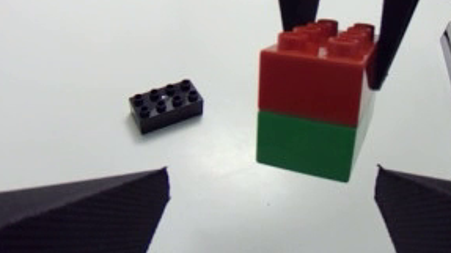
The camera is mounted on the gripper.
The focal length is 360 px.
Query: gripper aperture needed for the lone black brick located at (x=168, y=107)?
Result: 4 cm
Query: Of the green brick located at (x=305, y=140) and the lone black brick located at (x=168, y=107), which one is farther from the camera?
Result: The lone black brick
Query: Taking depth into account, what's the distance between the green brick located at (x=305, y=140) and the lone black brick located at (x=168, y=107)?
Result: 23 cm
